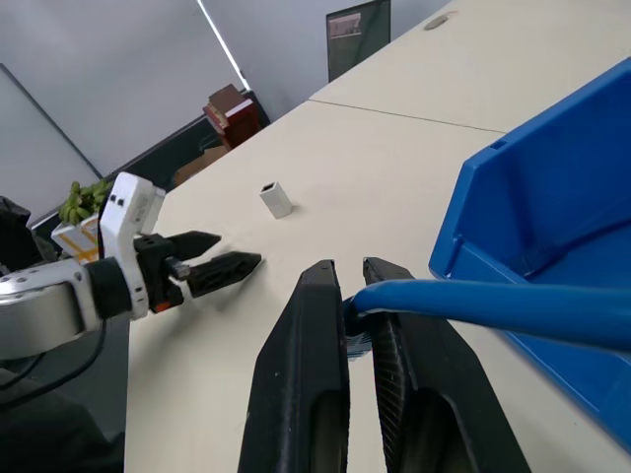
What's the distance to pixel (453, 352) from the camera position? Answer: 6.5 centimeters from the camera.
What's the range from the camera to pixel (591, 389)? Answer: I'd estimate 13.4 centimeters.
Estimate the depth separation of pixel (444, 249) relative to pixel (604, 376). Answer: Pixel (444, 249) sits 6.0 centimeters further back.
